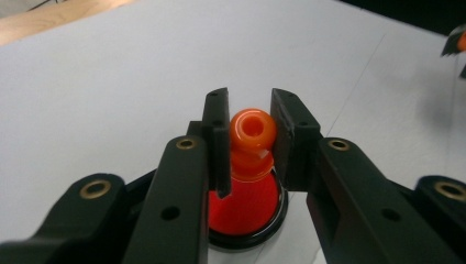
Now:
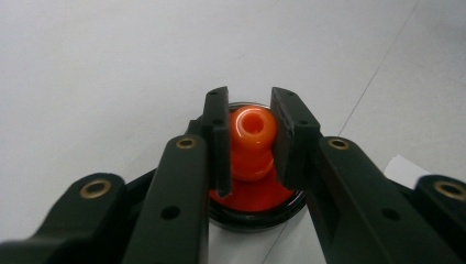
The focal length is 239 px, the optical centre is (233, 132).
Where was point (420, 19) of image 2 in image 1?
[373, 72]
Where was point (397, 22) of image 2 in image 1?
[355, 74]
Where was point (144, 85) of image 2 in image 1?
[146, 127]
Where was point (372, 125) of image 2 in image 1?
hidden
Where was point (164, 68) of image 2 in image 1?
[163, 112]
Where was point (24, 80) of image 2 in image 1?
[42, 121]
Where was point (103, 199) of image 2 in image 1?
on the gripper
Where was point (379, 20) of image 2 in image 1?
[341, 72]
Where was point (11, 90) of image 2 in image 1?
[30, 130]
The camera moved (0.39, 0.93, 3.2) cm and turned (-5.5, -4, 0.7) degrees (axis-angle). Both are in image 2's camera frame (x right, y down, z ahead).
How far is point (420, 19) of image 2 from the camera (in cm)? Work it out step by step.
In image 1: (373, 72)
Lens distortion: small
Corrected for the turn = (373, 72) rotated by (5.5, 4, -0.7) degrees = (400, 42)
Disparity in y = 42 - 19 = 23 px
Pixels from centre = 42 - 132 = -90 px
Depth = (focal length × move down - pixels from centre × move ahead) / disparity = (239 × 0.93 - (-90) × 3.2) / 23 = (222.27 - (-288)) / 23 = 510.27 / 23 = 22.2 cm
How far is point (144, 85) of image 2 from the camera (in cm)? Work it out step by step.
In image 1: (146, 127)
Lens distortion: small
Corrected for the turn = (146, 127) rotated by (5.5, 4, -0.7) degrees = (164, 105)
Disparity in x = 164 - 144 = 20 px
Pixels from centre = 164 - 233 = -69 px
Depth = (focal length × move right - pixels from centre × move ahead) / disparity = (239 × 0.39 - (-69) × 3.2) / 20 = (93.21 - (-220.8)) / 20 = 314.01 / 20 = 15.7 cm
